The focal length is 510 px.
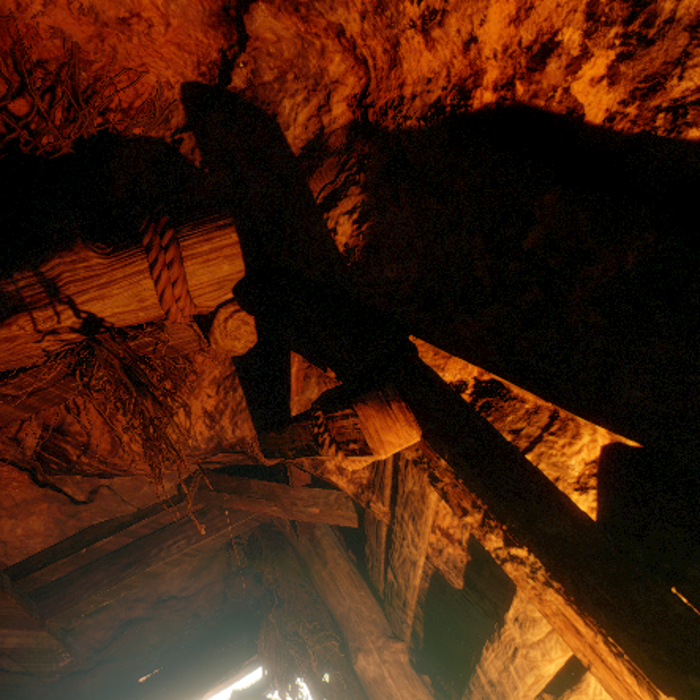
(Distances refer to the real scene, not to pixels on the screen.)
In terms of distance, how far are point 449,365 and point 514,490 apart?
2.07 ft

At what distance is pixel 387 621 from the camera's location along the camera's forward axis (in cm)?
363

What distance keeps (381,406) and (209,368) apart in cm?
174

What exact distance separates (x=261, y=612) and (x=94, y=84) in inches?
194

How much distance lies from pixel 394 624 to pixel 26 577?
2516 mm

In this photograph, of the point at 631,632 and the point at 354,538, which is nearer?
the point at 631,632

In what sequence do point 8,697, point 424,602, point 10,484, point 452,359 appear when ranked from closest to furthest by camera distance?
point 452,359
point 10,484
point 424,602
point 8,697

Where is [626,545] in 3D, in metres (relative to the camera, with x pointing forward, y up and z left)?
(1.66, -0.61, -0.84)

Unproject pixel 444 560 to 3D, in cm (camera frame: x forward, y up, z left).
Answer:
(266, -108, -47)

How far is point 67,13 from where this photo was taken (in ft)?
5.48

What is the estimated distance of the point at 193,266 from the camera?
6.25ft

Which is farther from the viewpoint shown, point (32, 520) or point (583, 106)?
point (32, 520)

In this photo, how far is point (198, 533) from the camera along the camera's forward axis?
380 cm

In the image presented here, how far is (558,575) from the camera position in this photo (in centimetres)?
124

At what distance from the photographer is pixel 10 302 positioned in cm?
165

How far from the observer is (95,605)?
349 cm

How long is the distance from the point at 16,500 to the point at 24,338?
194 cm

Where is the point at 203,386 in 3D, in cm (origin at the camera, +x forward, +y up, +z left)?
(297, -22, 90)

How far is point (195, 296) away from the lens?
199cm

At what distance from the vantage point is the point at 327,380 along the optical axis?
2860 mm

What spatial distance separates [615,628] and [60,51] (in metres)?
2.47

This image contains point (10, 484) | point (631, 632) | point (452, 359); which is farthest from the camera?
point (10, 484)

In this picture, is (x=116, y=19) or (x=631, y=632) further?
(x=116, y=19)
